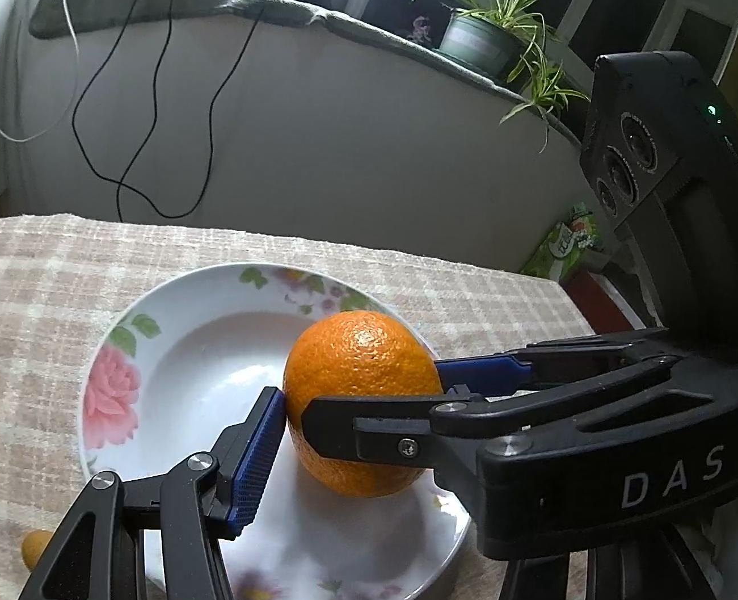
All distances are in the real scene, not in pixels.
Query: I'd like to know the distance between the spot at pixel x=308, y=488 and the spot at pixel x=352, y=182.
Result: 50.9 centimeters.
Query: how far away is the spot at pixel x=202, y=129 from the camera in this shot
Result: 40.6 centimeters.
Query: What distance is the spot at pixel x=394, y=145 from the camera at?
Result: 53.2 centimeters.
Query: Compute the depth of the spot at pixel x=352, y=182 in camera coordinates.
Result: 56.3 centimeters.
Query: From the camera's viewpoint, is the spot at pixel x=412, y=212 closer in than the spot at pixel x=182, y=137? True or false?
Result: False.
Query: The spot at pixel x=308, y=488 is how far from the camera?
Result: 13.8 centimeters.
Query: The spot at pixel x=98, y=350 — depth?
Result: 11.1 centimeters.
